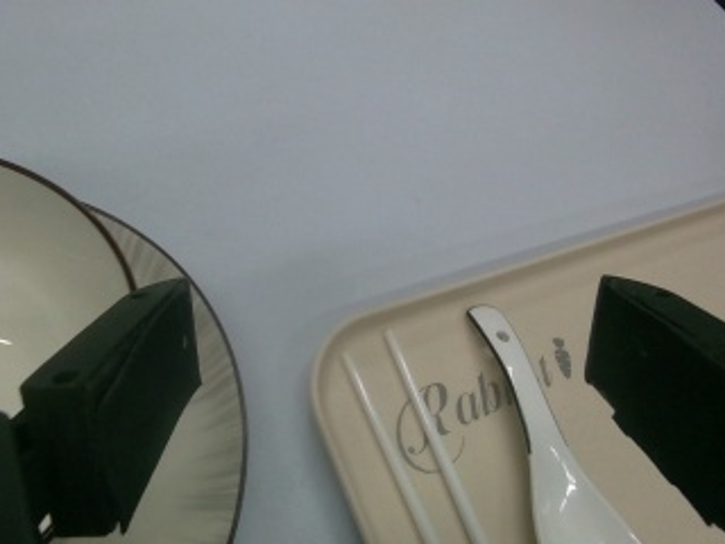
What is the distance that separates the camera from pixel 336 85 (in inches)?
11.39

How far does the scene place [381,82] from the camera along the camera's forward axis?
0.302 m

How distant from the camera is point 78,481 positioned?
61 millimetres

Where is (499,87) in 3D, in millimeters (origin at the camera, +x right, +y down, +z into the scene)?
(93, -126, 338)

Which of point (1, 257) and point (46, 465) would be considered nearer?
point (46, 465)

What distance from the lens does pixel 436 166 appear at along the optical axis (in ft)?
0.919

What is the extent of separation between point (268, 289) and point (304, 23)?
0.628 ft

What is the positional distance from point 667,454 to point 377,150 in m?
0.219

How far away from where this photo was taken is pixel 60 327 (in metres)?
0.169

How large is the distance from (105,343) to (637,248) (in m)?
0.299

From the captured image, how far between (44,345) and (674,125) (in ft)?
1.421

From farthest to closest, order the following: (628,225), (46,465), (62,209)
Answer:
1. (628,225)
2. (62,209)
3. (46,465)

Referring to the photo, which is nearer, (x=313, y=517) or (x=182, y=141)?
(x=313, y=517)

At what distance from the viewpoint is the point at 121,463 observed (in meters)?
0.066

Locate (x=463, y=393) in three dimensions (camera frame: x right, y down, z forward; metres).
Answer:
(0.043, 0.052, 0.211)

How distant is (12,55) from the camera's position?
23.0 cm

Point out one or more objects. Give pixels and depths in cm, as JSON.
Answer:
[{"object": "tray", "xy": [723, 243], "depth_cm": 32.0}]

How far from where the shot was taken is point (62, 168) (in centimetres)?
20.9
